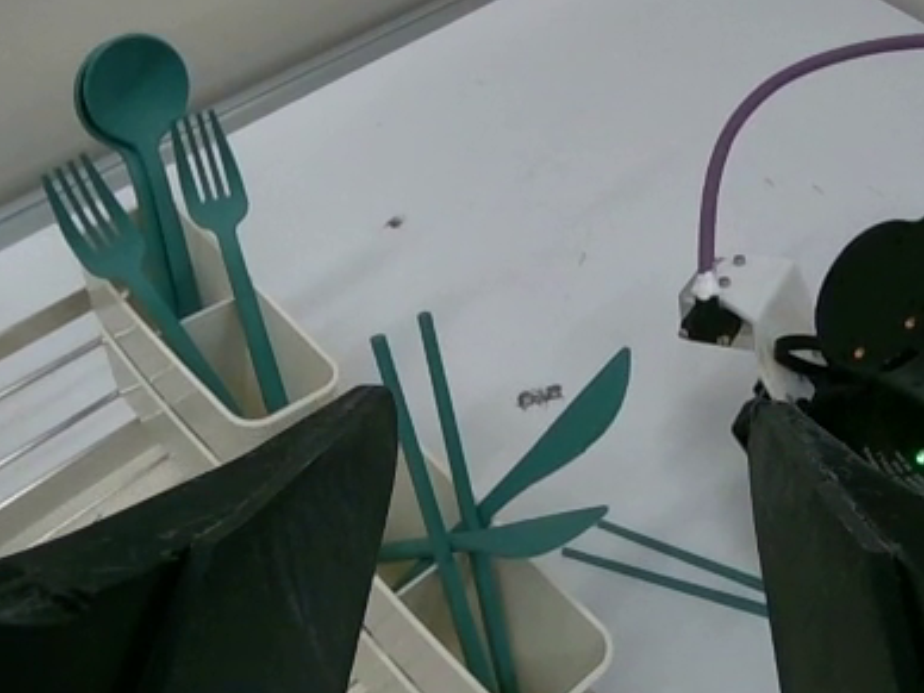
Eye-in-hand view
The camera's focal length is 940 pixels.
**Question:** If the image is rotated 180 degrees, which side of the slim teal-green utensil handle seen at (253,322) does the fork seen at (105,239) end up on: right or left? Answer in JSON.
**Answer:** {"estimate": "right"}

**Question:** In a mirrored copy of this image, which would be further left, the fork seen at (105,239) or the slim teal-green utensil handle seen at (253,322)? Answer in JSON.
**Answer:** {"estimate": "the slim teal-green utensil handle"}

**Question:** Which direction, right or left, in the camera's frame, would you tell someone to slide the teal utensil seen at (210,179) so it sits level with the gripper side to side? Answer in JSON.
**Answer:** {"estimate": "right"}

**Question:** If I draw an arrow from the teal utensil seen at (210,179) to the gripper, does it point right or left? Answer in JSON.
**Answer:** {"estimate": "right"}

